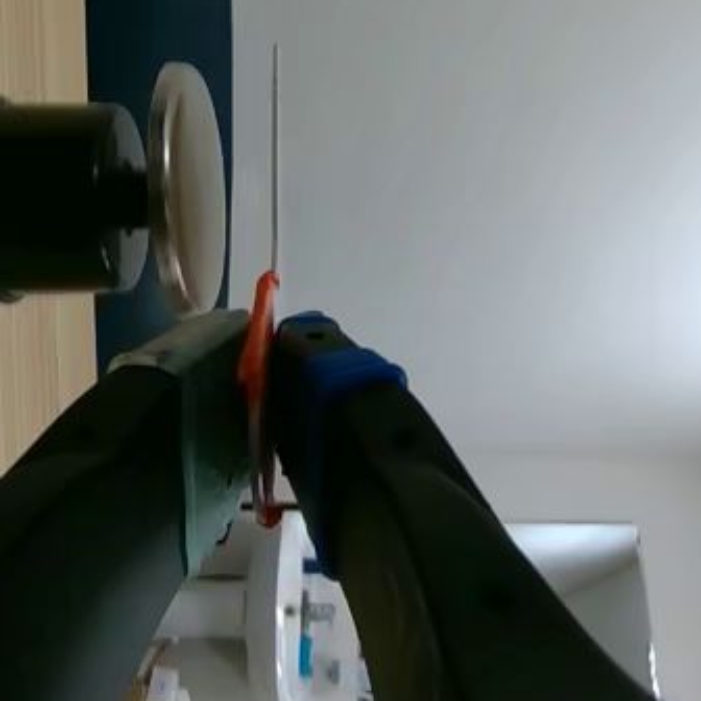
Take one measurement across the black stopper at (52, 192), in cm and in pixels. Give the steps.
Real size ≈ 3.4 cm
Edges: (52, 105), (52, 291)
Apparent size = 291 - 105 = 186 px
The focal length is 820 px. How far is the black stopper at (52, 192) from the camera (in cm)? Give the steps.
Depth = focal length · real size / apparent size = 820 · 3.4 / 186 = 15.0 cm
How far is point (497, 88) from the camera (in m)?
1.270
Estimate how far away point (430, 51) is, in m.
1.208
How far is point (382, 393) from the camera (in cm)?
10.1
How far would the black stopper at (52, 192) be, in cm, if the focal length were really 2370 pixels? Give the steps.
Depth = focal length · real size / apparent size = 2370 · 3.4 / 186 = 43.3 cm
